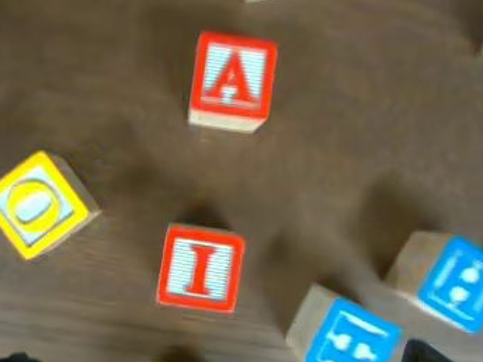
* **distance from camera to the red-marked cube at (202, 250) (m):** 0.174
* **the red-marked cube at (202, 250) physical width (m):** 0.031
